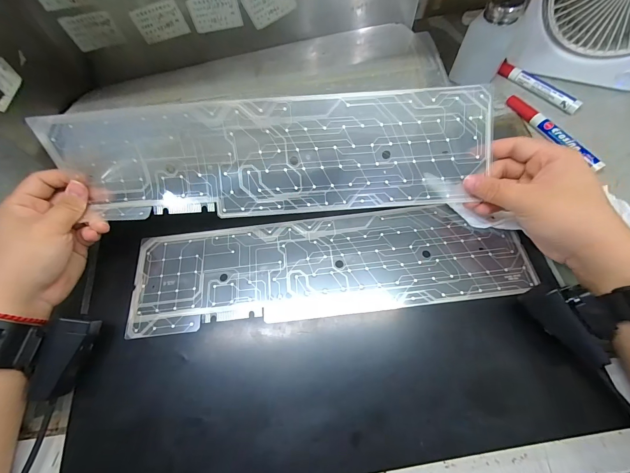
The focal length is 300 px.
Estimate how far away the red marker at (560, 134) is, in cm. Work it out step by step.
Opposite edges: (507, 98), (600, 169)
True span across the line of sight ≈ 14.7 cm
Span in pixels = √((600 − 507)² + (169 − 98)²) = 117 px
Distance = focal length × true span ÷ span in pixels = 300 × 14.7 ÷ 117 = 37.7 cm
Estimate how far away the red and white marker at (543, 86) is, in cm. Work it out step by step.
Opposite edges: (500, 65), (578, 109)
True span across the line of sight ≈ 12.1 cm
Span in pixels = √((578 − 500)² + (109 − 65)²) = 90 px
Distance = focal length × true span ÷ span in pixels = 300 × 12.1 ÷ 90 = 40.3 cm
